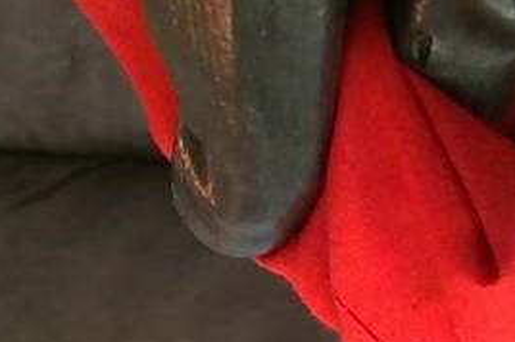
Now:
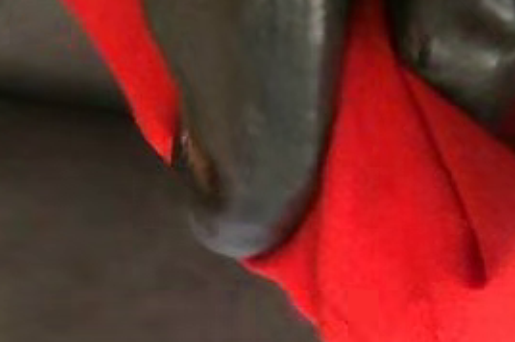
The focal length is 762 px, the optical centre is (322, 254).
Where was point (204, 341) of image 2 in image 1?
hidden
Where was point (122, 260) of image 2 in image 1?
hidden
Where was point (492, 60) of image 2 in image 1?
on the gripper
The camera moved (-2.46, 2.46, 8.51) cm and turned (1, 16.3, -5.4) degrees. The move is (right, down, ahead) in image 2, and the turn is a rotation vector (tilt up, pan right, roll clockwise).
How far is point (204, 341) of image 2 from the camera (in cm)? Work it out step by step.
In image 1: hidden, so can't triangulate
Depth by eye ≈ 53.3 cm
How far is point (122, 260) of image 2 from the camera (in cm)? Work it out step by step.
In image 1: hidden, so can't triangulate
Depth by eye ≈ 48.5 cm
